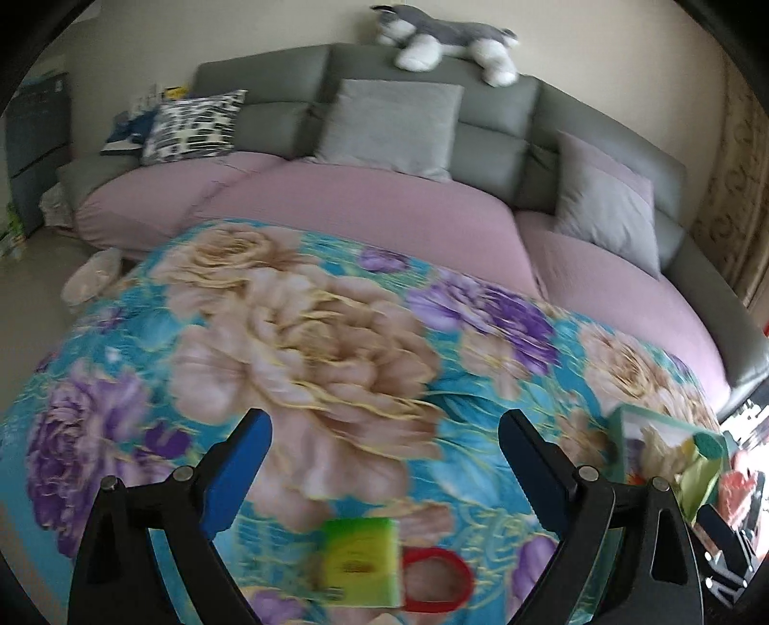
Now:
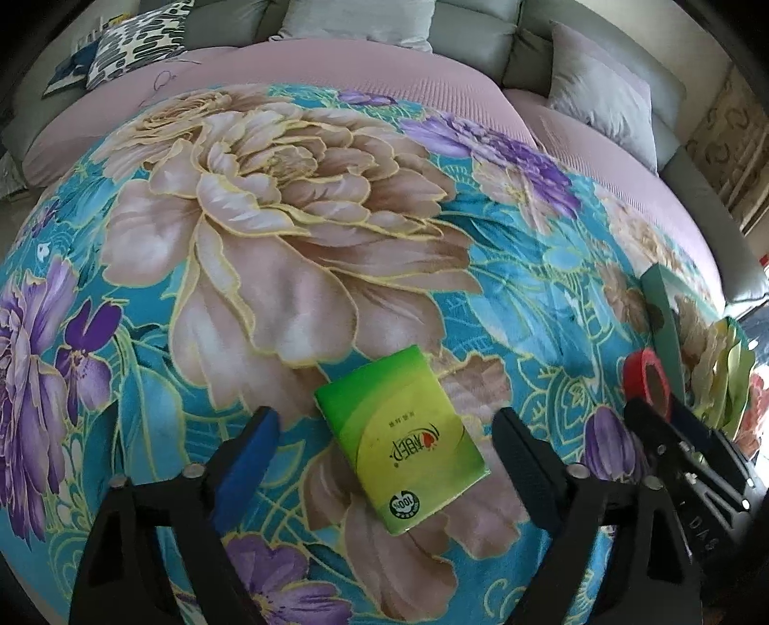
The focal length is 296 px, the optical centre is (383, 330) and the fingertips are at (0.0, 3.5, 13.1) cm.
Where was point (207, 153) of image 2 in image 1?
[253, 316]
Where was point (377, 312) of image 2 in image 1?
[366, 471]
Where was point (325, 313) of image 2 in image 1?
[333, 469]
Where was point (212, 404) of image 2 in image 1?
[258, 512]
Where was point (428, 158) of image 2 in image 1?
[423, 336]
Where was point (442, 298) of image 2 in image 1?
[411, 464]
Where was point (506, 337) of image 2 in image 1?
[456, 490]
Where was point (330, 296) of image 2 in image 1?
[337, 458]
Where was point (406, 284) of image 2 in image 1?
[388, 453]
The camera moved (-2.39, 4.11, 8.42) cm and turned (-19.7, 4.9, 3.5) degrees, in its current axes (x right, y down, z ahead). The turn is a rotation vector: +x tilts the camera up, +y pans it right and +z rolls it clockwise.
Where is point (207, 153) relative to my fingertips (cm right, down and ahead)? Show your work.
In image 1: (253, 316)
Lens distortion: too large to triangulate
Estimated depth ≈ 17.2 cm
Right of the camera ≈ -13.9 cm
Down from the camera ≈ -14.1 cm
From the fingertips = (right, down, depth) - fingertips = (-13.9, -14.1, 17.2) - (0.0, 3.5, 13.1) = (-13.9, -17.6, 4.1) cm
Between the fingers? no
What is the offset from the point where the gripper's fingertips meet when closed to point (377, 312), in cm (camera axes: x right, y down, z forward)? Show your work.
In image 1: (366, 471)
Lens distortion: too large to triangulate
Estimated depth ≈ 14.6 cm
Right of the camera = (x - centre x) × depth / focal length = (377 - 383) × 14.6 / 296 = -0.3 cm
Down from the camera = (y - centre y) × depth / focal length = (312 - 330) × 14.6 / 296 = -0.9 cm
From the fingertips = (right, down, depth) - fingertips = (-0.3, -0.9, 14.6) - (0.0, 3.5, 13.1) = (-0.3, -4.4, 1.5) cm
Between the fingers? no
